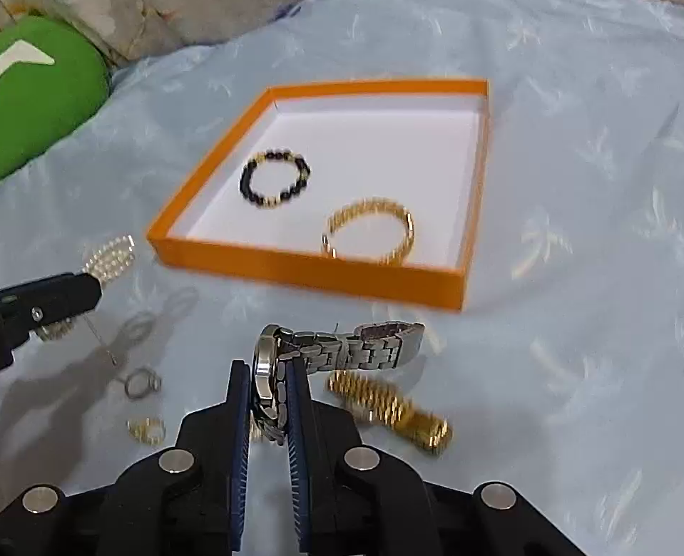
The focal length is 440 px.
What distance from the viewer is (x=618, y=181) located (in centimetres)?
25.9

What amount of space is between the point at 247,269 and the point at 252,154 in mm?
150

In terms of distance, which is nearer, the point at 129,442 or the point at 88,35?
the point at 129,442

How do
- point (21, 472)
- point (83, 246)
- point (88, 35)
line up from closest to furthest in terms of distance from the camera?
1. point (21, 472)
2. point (83, 246)
3. point (88, 35)

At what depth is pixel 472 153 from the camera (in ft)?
1.01

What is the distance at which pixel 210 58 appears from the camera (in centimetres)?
51.3

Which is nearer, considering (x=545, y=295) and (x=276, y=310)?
(x=545, y=295)

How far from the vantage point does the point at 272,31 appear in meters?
0.50

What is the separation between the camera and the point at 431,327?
0.22m

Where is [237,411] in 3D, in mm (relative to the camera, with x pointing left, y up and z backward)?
(22, -29, -91)

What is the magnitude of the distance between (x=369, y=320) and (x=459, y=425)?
7.6 centimetres

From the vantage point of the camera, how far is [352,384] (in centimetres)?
20.7

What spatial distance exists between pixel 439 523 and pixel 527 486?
0.12 m

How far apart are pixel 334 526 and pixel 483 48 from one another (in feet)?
1.39

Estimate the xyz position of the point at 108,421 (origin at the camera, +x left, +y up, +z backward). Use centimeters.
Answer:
(12.9, -8.4, -21.6)

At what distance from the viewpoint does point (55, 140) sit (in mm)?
532

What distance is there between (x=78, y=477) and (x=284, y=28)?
53.0cm

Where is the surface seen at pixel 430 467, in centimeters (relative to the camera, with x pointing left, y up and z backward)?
(-4.0, -8.1, -17.6)

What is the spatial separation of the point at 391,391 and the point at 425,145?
0.20 metres

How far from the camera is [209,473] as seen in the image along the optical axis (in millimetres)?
72

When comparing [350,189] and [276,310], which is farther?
[350,189]

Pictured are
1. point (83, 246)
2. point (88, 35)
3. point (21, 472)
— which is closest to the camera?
point (21, 472)

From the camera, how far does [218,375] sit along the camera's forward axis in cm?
22.8
